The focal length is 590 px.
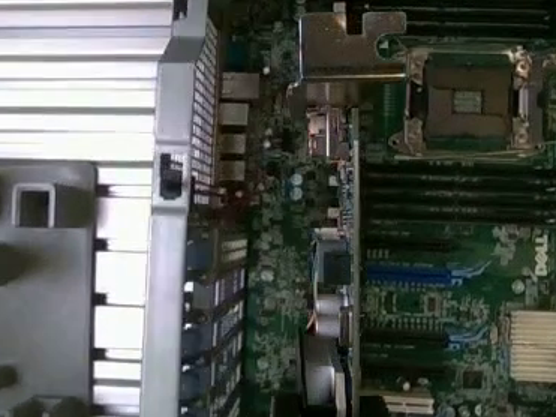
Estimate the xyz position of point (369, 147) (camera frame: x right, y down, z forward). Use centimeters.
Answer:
(6.1, -4.1, 39.5)

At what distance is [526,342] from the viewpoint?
37.8 centimetres

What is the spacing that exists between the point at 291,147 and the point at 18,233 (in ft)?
0.685

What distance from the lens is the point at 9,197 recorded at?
433 millimetres

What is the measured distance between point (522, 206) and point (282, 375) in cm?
19.3

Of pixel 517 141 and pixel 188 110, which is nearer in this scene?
pixel 188 110

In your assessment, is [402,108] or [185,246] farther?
[402,108]

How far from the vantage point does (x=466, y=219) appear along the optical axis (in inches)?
15.20

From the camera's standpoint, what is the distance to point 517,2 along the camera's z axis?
0.387 meters

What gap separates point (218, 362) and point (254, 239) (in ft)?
0.335

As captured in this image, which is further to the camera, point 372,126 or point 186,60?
point 372,126

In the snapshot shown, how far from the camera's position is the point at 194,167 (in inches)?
10.28

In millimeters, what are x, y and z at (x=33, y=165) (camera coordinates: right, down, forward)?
(-180, -32, 435)

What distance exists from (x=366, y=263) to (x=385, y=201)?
43 mm

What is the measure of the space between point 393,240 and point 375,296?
38 mm

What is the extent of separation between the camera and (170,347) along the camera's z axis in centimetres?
24.9

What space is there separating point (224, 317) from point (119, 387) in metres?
0.142

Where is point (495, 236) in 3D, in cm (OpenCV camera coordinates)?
(14.2, 1.8, 38.5)

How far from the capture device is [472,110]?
38.8cm

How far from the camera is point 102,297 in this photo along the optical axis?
1.406ft

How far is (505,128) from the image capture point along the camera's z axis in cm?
38.5
